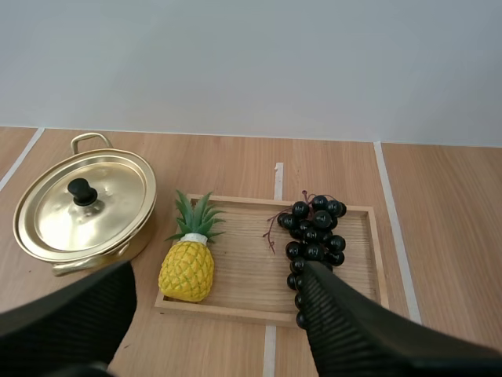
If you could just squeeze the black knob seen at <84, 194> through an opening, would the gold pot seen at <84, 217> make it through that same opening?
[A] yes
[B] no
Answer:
B
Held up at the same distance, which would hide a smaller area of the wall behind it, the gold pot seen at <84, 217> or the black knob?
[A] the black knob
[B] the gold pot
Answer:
A
